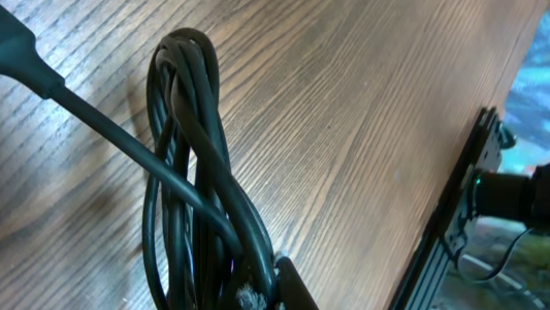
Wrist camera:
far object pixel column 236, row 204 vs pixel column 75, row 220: pixel column 75, row 220
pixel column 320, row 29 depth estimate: 12.0 in
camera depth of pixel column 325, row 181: 12.7 in
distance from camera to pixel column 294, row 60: 11.3 in
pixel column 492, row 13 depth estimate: 21.6 in
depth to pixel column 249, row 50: 10.1 in
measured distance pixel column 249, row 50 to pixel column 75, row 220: 6.5 in
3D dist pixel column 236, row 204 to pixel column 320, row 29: 10.3 in
